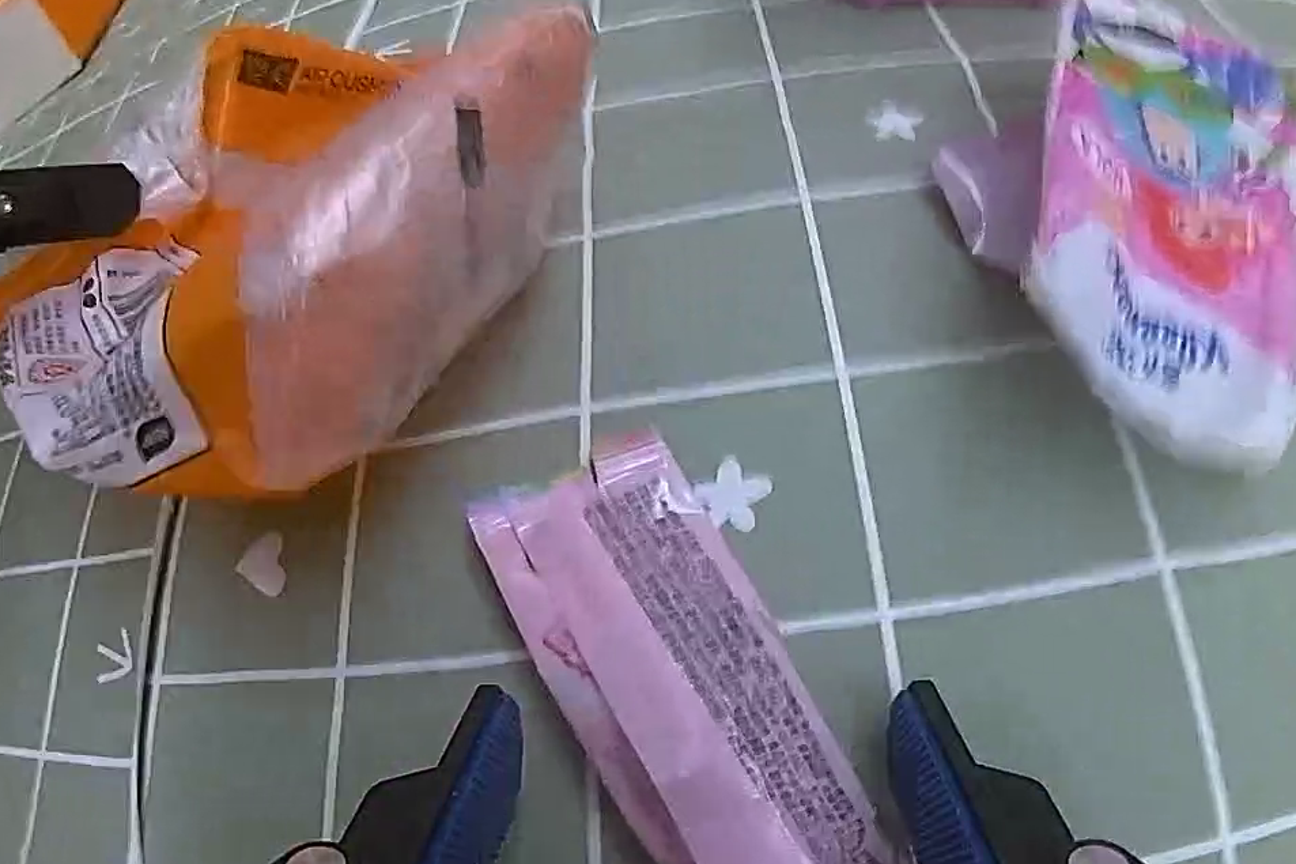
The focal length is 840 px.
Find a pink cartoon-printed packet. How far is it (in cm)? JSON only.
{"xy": [650, 638], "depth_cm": 12.8}
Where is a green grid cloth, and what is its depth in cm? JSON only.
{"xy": [1134, 633], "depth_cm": 12.6}
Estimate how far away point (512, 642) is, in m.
0.14
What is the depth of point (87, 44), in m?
0.34
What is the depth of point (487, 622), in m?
0.15
